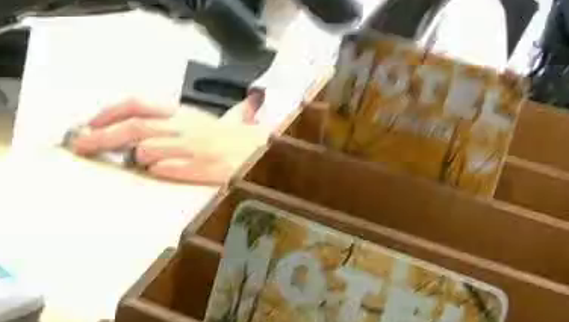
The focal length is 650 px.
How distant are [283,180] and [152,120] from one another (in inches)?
13.30

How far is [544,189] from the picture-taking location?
0.195 m

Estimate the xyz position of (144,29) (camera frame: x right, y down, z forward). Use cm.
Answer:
(-12.1, -11.5, 57.0)

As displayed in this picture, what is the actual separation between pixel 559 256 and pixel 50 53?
0.407 m

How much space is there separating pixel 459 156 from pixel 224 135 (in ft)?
1.188

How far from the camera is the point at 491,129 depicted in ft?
0.589

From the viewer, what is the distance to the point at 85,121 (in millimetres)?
537

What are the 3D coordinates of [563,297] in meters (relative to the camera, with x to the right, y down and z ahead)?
(0.066, 0.032, 0.151)

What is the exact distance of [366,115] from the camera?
19.3cm

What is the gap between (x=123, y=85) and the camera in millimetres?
566

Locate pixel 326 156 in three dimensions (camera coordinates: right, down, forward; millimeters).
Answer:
(13, -2, 193)

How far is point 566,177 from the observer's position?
0.192m

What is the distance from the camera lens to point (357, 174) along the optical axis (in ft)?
0.625

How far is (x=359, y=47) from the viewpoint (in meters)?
0.192

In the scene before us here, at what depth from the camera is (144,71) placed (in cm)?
58.8
